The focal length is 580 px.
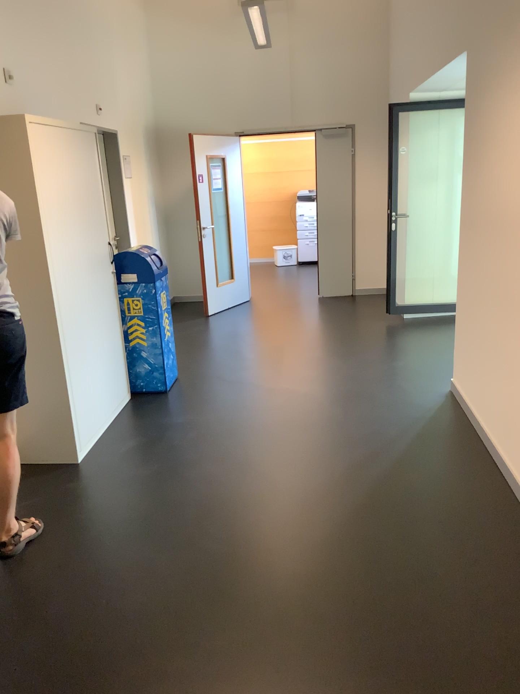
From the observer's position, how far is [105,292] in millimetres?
3938

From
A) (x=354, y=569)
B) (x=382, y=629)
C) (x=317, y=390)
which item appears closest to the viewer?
(x=382, y=629)

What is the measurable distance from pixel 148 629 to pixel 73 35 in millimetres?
4462

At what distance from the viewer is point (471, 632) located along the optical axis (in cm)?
198

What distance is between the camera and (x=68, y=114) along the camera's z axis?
4.43m

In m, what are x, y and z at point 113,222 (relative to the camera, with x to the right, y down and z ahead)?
(-1.03, -0.85, 4.02)

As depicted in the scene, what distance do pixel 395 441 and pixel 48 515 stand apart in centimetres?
191

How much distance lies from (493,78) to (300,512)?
237 centimetres

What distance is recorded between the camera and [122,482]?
10.1ft

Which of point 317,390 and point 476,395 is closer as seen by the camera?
point 476,395

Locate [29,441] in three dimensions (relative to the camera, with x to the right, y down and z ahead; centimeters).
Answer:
(-129, 54, 322)

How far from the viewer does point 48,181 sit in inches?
120

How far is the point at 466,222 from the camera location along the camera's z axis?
336 cm

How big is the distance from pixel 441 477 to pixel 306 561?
942 mm

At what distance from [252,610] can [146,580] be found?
47cm

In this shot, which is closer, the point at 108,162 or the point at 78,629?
the point at 78,629

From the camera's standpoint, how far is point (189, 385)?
448cm

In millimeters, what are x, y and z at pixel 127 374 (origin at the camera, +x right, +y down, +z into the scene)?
(-992, 216, 4270)

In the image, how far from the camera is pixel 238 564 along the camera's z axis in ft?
7.84

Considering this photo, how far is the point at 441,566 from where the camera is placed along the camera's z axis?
2.31 metres

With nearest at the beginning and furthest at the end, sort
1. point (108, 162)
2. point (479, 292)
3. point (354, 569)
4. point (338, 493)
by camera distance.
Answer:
point (354, 569)
point (338, 493)
point (479, 292)
point (108, 162)

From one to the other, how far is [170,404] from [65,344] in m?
1.15

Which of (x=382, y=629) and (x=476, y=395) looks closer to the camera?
(x=382, y=629)
